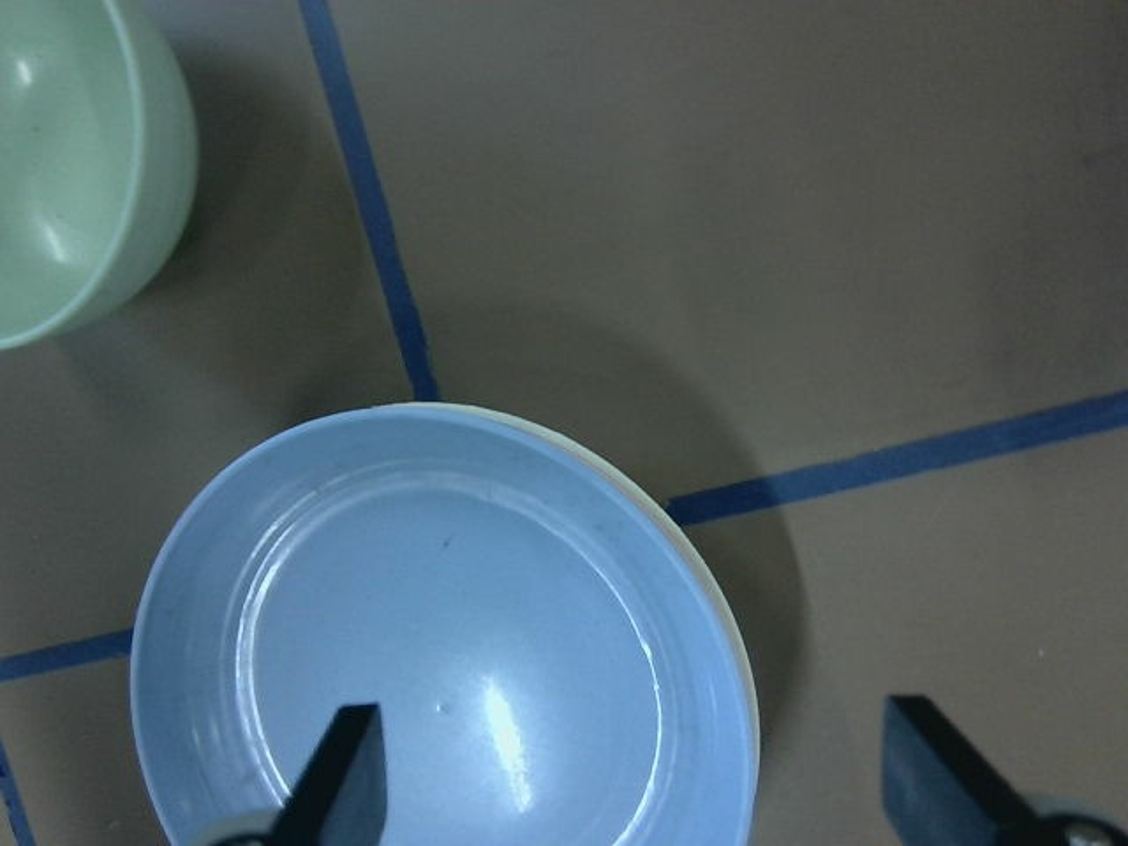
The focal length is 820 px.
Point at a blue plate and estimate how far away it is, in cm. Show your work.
Location: (445, 564)
Opposite edges: (138, 624), (734, 624)
Apparent size = 734 - 138 = 596 px
True size ≈ 19.2 cm
Depth = focal length × true size / apparent size = 820 × 19.2 / 596 = 26.4 cm
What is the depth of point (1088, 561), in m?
0.238
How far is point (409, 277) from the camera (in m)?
0.277
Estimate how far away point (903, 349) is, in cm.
24.3
